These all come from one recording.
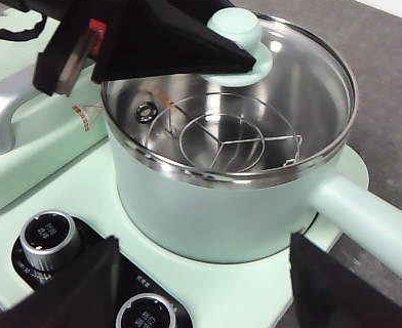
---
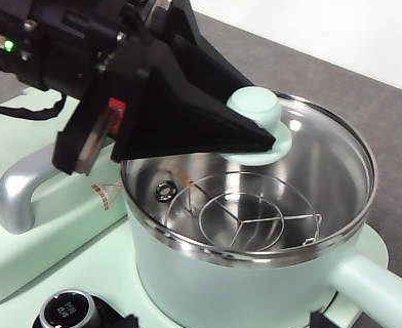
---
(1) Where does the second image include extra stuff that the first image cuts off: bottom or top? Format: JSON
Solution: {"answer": "top"}
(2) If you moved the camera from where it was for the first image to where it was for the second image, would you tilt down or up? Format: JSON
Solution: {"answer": "up"}
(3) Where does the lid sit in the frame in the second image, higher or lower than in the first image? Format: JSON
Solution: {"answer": "lower"}
